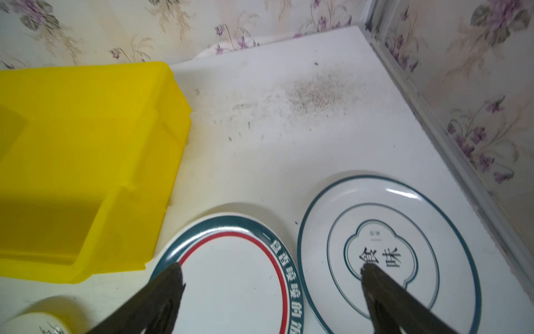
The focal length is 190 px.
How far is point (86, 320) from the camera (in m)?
0.218
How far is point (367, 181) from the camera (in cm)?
24.3
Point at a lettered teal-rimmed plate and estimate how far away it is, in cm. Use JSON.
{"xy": [371, 220], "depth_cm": 23.7}
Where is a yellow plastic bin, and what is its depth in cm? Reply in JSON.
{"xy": [95, 124], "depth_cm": 33.8}
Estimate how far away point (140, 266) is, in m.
0.214
